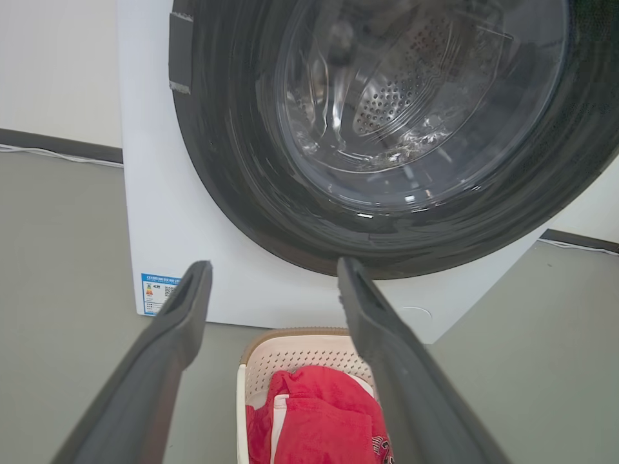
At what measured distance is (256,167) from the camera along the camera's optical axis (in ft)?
1.235

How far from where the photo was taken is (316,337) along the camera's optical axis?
50.1cm

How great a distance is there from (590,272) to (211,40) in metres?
1.376

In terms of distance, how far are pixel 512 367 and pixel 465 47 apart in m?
0.690

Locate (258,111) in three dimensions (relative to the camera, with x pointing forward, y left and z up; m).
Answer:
(0.347, 0.057, 0.135)

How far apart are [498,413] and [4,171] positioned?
52.51 inches

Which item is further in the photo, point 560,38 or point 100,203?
point 100,203

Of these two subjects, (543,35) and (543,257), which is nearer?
(543,35)

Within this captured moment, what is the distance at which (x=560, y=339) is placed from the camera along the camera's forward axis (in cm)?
84.5

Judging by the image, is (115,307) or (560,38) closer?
(560,38)

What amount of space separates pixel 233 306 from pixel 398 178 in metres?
0.354

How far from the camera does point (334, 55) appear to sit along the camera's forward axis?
0.351m

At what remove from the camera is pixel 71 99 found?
33.50 inches

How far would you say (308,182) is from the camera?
41.3cm

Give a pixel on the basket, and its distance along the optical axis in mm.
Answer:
(300, 350), 506 mm

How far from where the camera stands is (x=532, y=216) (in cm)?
43.3

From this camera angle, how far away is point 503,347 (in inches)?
30.58

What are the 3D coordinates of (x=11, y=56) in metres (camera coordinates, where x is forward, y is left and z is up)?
(0.754, 0.815, 0.484)
